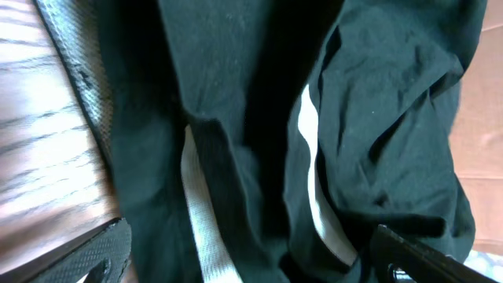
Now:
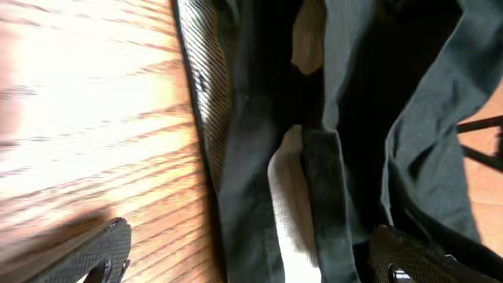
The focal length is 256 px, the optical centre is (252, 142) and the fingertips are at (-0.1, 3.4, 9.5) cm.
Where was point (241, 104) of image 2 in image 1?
[122, 99]
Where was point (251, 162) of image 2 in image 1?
[151, 165]
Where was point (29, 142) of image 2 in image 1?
out of view
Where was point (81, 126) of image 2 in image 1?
out of view
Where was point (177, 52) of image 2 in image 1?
[46, 46]
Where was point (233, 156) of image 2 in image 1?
[121, 162]
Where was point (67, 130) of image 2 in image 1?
out of view
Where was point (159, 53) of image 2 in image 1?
[20, 48]
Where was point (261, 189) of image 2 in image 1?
[173, 195]
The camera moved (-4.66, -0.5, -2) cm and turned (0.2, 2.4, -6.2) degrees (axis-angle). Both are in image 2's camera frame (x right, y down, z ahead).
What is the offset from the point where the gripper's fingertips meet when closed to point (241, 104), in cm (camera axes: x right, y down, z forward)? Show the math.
Match in image 1: (122, 99)
Lens distortion: small
Corrected for the turn = (122, 99) rotated by (-0.2, -2.4, 6.2) degrees = (114, 84)
Shift in x = 114 - 241 = -127 px
Pixels from centre = 114 - 252 = -138 px
Depth = (focal length * move right - pixels from centre * move ahead) / shift = (256 * (-4.66) - (-138) * (-2)) / (-127) = (-1192.96 - 276) / (-127) = -1468.96 / (-127) = 11.6 cm
Right of the camera = (x - centre x) * depth / focal length = (241 - 252) * 11.6 / 256 = -0.5 cm
Down from the camera = (y - centre y) * depth / focal length = (104 - 142) * 11.6 / 256 = -1.7 cm
From the fingertips = (right, down, depth) - fingertips = (-0.5, -1.7, 11.6) - (-0.1, 3.4, 9.5) = (-0.4, -5.1, 2.1) cm
Would closing now pinch that exact spot? no
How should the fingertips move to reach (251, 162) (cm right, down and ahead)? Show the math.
Match in image 1: (151, 165)
Lens distortion: small
Corrected for the turn = (151, 165) rotated by (-0.2, -2.4, 6.2) degrees = (136, 154)
Shift in x = 136 - 251 = -115 px
Pixels from centre = 136 - 252 = -116 px
Depth = (focal length * move right - pixels from centre * move ahead) / shift = (256 * (-4.66) - (-116) * (-2)) / (-115) = (-1192.96 - 232) / (-115) = -1424.96 / (-115) = 12.4 cm
Right of the camera = (x - centre x) * depth / focal length = (251 - 252) * 12.4 / 256 = 0.0 cm
Down from the camera = (y - centre y) * depth / focal length = (162 - 142) * 12.4 / 256 = 1.0 cm
From the fingertips = (right, down, depth) - fingertips = (0.0, 1.0, 12.4) - (-0.1, 3.4, 9.5) = (0.1, -2.4, 2.9) cm
Would closing now pinch that exact spot? no
